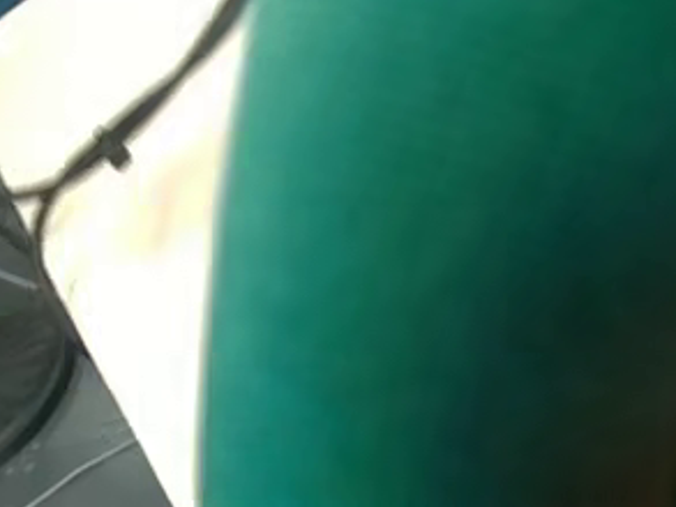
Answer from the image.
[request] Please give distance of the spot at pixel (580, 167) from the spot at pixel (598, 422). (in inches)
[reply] Around 0.7 in
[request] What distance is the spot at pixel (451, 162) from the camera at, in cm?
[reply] Around 5.3 cm
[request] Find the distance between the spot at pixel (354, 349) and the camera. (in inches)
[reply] Around 2.1 in
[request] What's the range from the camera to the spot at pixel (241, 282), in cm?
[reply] Around 5.8 cm
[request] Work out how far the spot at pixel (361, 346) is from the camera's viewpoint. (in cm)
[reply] Around 5.4 cm
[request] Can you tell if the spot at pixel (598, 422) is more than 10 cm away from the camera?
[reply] No
